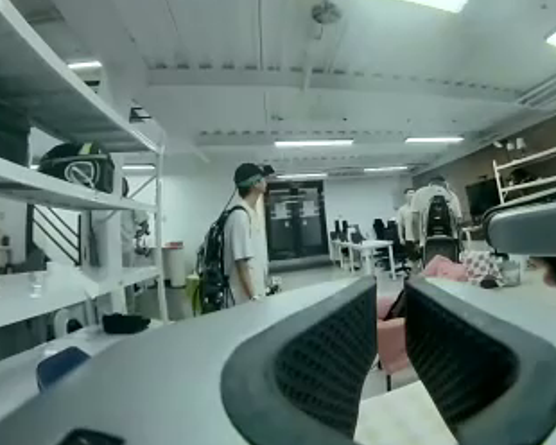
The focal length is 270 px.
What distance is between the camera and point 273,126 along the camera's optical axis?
450.8 centimetres

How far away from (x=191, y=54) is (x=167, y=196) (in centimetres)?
381.7

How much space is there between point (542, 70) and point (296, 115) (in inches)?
147.10

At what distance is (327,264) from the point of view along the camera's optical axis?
601.5 centimetres

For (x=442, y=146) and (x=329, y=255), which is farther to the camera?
(x=329, y=255)

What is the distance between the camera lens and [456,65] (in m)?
2.279

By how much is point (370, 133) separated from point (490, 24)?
3126 millimetres

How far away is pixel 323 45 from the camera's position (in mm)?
2255

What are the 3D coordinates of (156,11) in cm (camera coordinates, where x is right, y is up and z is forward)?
(-113.5, 158.7, 187.3)

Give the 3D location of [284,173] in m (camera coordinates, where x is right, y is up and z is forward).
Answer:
(0.107, 1.016, 5.750)

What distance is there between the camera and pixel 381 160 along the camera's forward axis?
501.1 centimetres

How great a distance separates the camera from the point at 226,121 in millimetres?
4298

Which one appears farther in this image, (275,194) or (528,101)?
(275,194)

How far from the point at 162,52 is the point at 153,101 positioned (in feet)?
2.544

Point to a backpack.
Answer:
(216,264)

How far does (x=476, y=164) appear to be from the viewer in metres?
4.350

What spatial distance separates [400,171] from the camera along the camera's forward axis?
520.6cm

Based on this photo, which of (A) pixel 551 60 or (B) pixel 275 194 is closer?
(A) pixel 551 60
